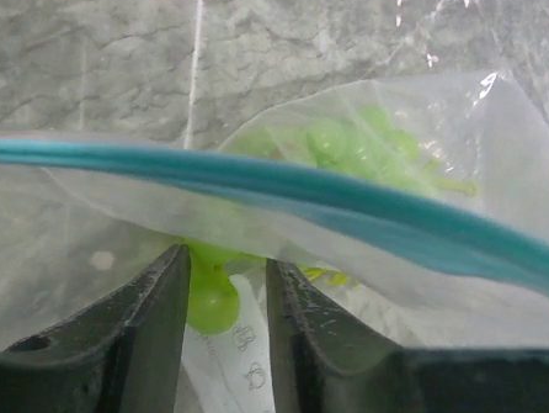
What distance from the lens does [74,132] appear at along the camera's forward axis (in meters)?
0.155

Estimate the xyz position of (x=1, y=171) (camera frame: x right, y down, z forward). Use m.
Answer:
(-0.082, -0.010, 0.140)

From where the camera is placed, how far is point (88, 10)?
0.164 metres

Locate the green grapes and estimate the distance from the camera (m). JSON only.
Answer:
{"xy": [211, 302], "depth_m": 0.169}

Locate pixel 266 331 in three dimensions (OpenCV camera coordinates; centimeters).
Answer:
(-0.3, 4.9, 19.0)

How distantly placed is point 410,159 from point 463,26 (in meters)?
0.122

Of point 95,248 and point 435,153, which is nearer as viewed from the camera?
point 95,248

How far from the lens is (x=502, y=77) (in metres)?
0.344

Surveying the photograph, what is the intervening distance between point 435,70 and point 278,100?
129 mm

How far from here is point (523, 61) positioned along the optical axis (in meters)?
0.369

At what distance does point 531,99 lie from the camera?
36.6cm

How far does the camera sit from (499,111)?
1.074ft

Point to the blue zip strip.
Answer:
[345,199]

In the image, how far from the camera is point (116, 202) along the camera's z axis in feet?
0.527

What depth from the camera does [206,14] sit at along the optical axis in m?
0.195

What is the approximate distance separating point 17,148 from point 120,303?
0.070 meters

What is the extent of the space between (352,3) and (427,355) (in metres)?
0.250

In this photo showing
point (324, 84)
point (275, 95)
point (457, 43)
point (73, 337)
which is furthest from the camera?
point (457, 43)

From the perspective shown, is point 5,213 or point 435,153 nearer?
point 5,213
